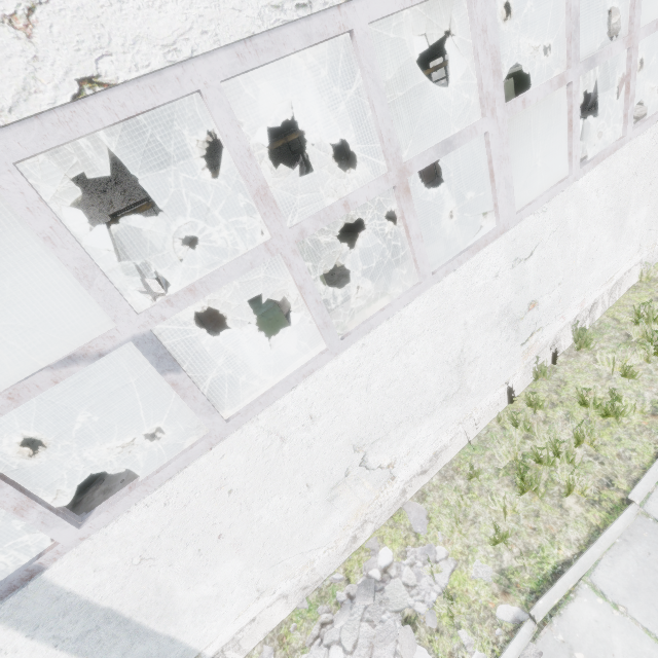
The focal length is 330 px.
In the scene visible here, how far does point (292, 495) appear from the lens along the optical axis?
3512 mm

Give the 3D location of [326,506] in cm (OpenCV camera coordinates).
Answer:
(-3, 206, 382)

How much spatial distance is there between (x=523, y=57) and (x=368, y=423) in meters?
38.1

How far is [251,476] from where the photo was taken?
3.18 meters

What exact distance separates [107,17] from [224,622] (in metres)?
5.20

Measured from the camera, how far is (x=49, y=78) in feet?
5.81

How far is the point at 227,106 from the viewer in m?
2.23

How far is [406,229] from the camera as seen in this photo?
3311 mm

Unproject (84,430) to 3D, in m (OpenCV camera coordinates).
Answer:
(-5.60, 2.32, 7.55)

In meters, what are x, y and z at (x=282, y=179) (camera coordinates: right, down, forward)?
(-2.88, -9.21, 20.27)

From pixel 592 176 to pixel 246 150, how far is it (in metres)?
4.80

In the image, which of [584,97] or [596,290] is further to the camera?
[584,97]

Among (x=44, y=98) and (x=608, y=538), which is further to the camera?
(x=608, y=538)

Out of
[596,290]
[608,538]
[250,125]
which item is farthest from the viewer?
[250,125]

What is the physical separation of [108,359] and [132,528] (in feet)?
35.4

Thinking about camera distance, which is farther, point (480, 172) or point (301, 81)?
point (301, 81)

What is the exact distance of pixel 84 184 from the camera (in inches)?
623

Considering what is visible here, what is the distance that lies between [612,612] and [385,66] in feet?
88.2

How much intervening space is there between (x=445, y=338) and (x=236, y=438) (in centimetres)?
262

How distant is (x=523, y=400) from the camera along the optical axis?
197 inches

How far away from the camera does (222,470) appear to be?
118 inches

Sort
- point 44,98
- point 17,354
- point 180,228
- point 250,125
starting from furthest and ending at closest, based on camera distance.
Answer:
point 250,125 → point 17,354 → point 180,228 → point 44,98

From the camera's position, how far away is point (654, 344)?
4.82 metres
